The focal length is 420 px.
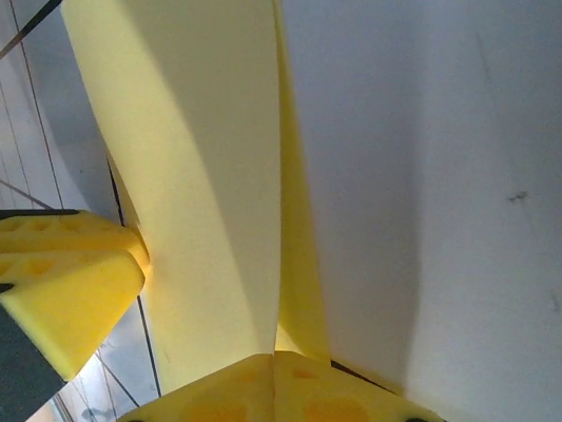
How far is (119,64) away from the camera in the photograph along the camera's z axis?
0.127 m

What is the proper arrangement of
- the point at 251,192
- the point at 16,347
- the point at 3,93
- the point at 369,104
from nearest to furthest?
the point at 369,104
the point at 251,192
the point at 16,347
the point at 3,93

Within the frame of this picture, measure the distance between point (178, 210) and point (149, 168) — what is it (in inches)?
0.76

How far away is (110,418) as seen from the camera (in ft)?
0.983

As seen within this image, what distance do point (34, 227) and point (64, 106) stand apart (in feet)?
0.206

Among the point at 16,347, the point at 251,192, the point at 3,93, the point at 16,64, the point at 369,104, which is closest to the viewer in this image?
the point at 369,104

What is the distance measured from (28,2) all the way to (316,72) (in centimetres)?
18.3

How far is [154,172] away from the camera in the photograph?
12.8cm

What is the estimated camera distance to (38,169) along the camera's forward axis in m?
0.264

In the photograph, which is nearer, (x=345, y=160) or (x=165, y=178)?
(x=345, y=160)

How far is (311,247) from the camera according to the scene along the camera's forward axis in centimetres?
8.2

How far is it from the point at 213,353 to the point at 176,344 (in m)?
0.029

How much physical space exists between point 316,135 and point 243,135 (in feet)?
0.069

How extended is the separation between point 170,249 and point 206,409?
72 mm

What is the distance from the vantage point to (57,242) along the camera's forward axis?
143mm

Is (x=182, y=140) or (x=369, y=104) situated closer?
(x=369, y=104)

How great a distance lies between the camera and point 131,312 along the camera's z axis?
0.188m

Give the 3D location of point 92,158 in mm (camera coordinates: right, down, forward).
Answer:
(-81, -22, 174)

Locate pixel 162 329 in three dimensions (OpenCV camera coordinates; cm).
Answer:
(-4.6, 4.6, 15.8)

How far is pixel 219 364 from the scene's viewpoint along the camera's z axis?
128mm

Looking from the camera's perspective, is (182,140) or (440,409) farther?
(182,140)

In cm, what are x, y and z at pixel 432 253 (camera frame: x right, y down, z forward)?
(2.2, 0.6, 6.2)

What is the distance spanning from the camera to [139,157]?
13.3 centimetres
